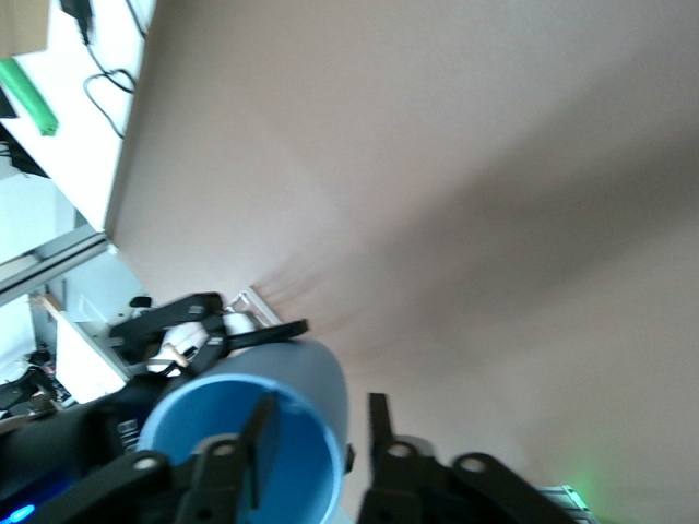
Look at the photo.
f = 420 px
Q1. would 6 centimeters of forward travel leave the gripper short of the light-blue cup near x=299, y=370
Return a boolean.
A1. false

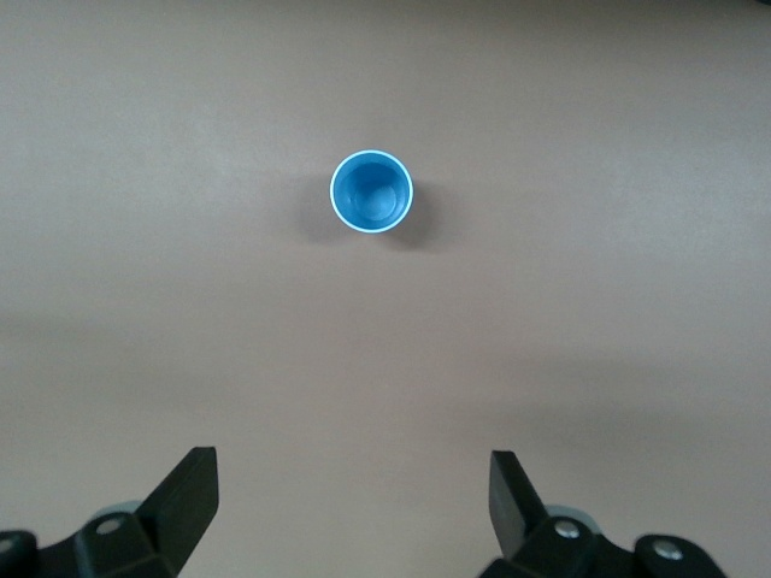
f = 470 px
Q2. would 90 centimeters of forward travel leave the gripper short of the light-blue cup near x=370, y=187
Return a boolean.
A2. false

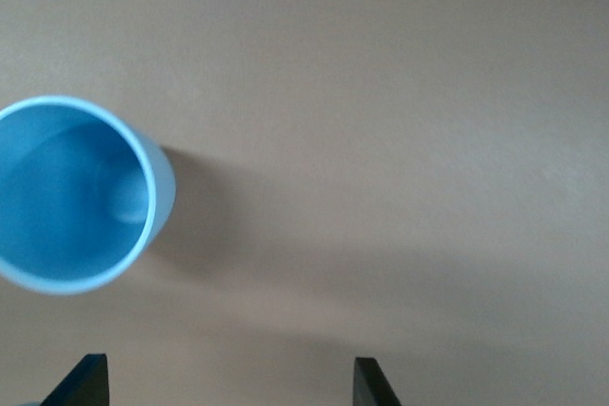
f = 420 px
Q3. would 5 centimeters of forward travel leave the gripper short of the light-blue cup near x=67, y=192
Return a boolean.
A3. true

